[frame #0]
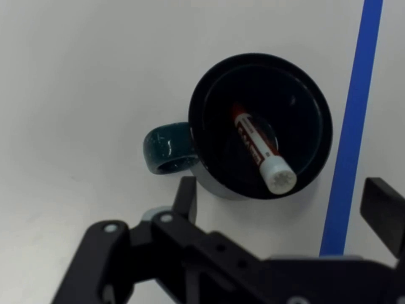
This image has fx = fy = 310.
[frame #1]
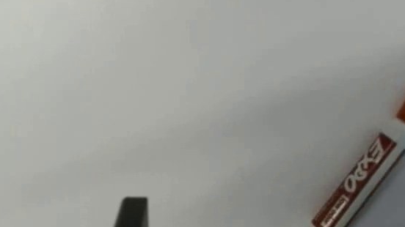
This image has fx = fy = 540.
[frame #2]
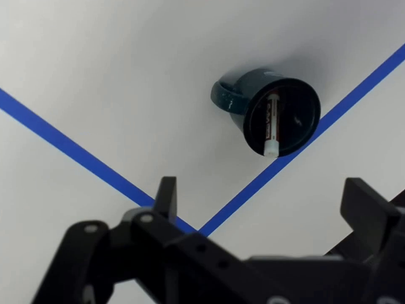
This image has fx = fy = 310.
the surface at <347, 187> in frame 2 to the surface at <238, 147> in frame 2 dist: 0.342 metres.
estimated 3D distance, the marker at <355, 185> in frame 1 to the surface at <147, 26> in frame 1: 0.145 metres.
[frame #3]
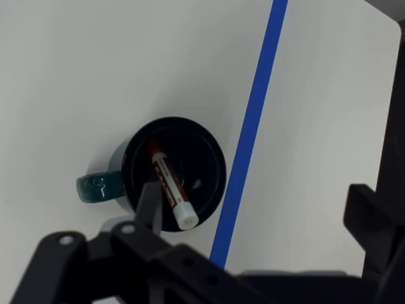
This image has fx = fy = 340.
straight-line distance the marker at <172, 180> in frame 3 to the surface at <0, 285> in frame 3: 0.194 metres.
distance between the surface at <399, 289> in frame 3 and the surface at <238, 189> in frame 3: 0.365 metres.
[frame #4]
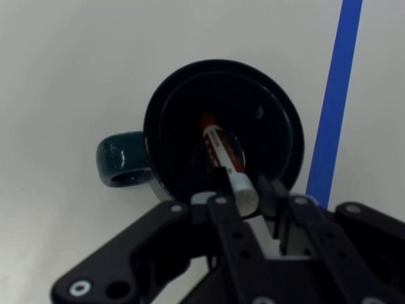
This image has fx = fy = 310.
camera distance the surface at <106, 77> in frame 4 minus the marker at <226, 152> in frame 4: 0.082 metres.
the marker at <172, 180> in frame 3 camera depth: 0.324 metres.
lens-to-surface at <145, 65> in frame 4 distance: 0.291 metres.
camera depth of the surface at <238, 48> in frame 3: 0.461 metres.
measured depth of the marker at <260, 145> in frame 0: 0.212 metres.
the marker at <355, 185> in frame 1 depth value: 0.302 metres.
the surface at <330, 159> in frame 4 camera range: 0.310 metres.
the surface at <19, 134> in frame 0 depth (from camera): 0.278 metres.
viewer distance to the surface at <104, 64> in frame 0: 0.300 metres.
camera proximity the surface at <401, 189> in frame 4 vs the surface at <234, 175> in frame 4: The surface at <234, 175> in frame 4.
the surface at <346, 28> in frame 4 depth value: 0.354 metres.
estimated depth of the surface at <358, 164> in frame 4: 0.315 metres.
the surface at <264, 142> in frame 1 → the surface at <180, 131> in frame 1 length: 0.048 metres.
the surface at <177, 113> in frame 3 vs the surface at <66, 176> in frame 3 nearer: The surface at <66, 176> in frame 3.
